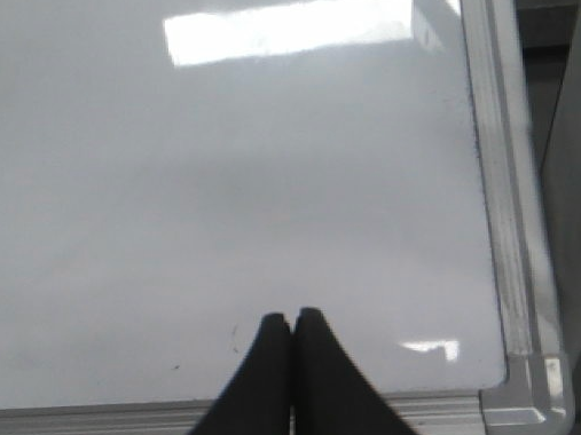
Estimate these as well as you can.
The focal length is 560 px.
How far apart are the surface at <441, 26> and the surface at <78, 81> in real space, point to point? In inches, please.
I get 5.8 in.
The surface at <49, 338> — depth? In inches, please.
Close to 8.3 in.
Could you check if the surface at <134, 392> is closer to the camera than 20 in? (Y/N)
Y
